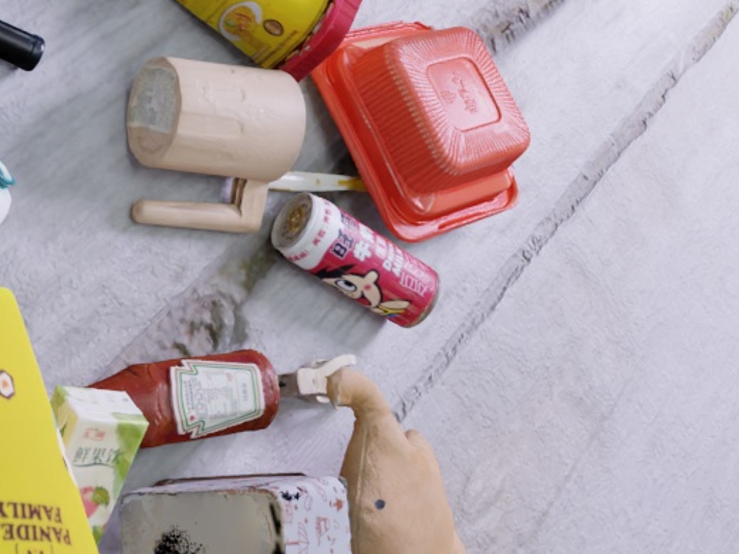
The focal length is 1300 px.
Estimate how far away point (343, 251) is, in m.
0.974
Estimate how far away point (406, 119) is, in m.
1.017
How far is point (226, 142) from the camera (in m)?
0.900
